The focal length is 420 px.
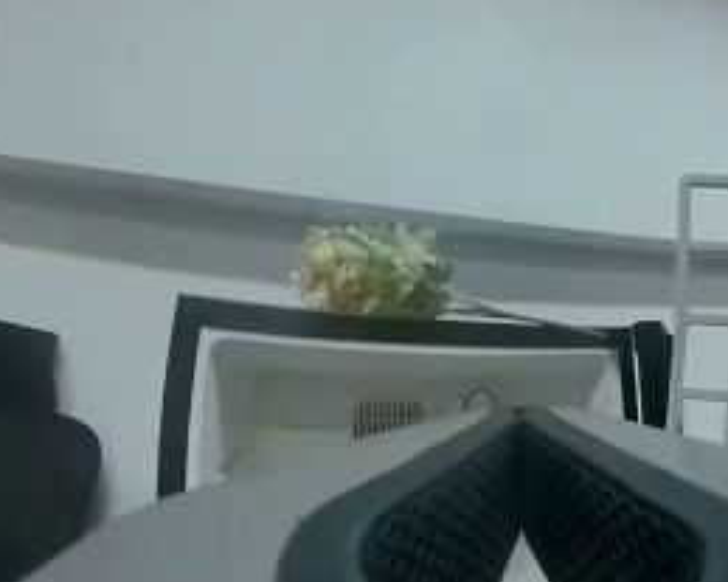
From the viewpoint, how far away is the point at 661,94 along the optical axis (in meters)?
0.95

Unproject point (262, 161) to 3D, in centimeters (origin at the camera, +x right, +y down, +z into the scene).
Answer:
(-21.6, -25.7, 88.1)

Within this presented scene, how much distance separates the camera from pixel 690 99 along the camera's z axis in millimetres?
959

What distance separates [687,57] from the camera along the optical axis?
3.221ft

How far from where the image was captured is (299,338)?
337 mm

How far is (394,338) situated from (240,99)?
0.77 m

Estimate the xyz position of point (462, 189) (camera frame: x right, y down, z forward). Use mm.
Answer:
(207, -219, 893)

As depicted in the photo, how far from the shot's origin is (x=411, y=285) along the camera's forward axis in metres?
0.41

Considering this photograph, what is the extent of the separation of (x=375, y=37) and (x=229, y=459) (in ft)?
3.06

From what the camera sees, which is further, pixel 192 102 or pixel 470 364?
pixel 192 102

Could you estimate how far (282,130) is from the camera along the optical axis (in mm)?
894

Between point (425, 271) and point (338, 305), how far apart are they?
0.296 feet

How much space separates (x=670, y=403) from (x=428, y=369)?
236mm

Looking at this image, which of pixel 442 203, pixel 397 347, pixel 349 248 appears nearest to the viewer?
pixel 397 347

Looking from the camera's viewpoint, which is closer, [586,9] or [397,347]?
[397,347]

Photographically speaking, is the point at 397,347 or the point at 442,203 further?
the point at 442,203

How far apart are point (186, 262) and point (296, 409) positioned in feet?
1.92

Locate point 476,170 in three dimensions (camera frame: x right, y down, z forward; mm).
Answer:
(243, -269, 902)

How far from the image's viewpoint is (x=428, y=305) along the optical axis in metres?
0.41

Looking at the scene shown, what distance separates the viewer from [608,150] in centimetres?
92.3

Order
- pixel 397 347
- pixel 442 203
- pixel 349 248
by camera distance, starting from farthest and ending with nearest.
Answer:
pixel 442 203, pixel 349 248, pixel 397 347

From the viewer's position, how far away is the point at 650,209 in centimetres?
90.5

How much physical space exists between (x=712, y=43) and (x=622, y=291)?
1070 millimetres
